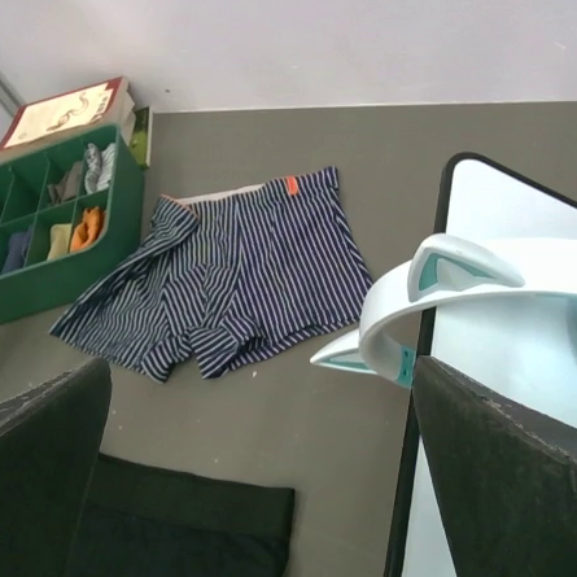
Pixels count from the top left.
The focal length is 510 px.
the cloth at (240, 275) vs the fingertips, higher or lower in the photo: Higher.
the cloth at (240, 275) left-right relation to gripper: Left.
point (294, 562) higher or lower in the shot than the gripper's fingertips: Lower.
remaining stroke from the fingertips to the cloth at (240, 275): 0.306 m.
